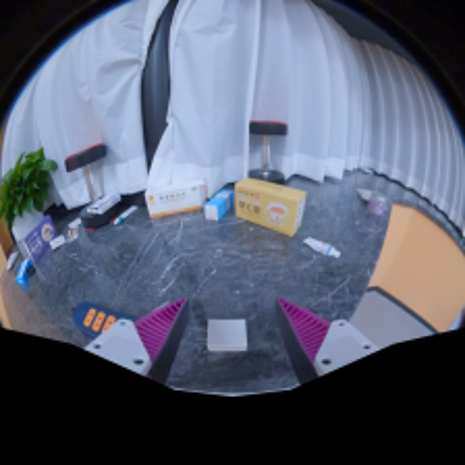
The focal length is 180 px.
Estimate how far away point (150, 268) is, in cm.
34.8
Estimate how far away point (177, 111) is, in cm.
43.1
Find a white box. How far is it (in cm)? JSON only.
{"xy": [187, 196], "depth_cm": 53.1}
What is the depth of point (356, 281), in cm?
30.1
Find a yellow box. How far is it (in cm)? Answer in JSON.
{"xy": [277, 206], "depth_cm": 41.7}
